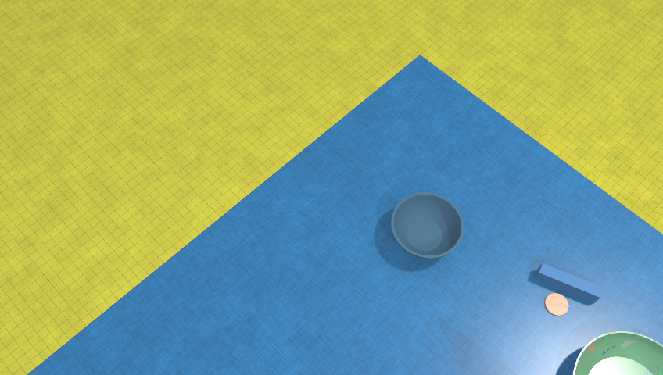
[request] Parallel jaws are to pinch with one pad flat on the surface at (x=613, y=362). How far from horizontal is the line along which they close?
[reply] ~90 degrees.
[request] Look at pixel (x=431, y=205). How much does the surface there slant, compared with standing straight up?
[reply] ~28 degrees.
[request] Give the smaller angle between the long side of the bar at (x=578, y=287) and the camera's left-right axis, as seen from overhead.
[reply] ~25 degrees.
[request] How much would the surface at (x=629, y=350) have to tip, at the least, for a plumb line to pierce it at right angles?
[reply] ~39 degrees.
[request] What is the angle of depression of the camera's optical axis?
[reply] ~61 degrees.
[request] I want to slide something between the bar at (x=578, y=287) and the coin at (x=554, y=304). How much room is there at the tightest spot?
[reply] ~0.006 metres.
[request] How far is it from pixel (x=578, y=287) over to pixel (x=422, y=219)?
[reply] ~0.185 metres.
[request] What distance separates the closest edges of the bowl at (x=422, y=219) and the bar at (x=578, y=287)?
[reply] ~0.091 metres.
